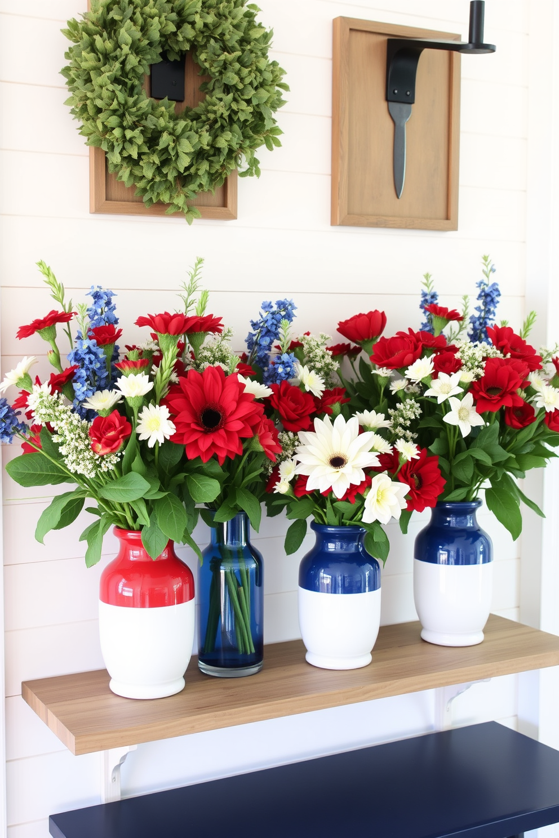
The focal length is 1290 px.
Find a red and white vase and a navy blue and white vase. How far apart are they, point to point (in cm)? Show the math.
Red and white vase: pixel (146, 619), depth ~ 154.2 cm
Navy blue and white vase: pixel (338, 598), depth ~ 165.3 cm
Offset in the image plane ~ 23.5 cm
Depth offset = 165.3 - 154.2 = 11.1 cm
Distance = sqrt(offset in the image plane**2 + depth offset**2) = sqrt(23.5**2 + 11.1**2) = 26.0 cm
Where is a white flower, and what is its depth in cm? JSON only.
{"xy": [335, 455], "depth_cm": 158.2}
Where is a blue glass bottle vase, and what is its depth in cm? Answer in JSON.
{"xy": [230, 602], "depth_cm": 163.4}
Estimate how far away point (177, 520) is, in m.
1.49
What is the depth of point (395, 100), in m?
1.83
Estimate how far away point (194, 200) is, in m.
1.70
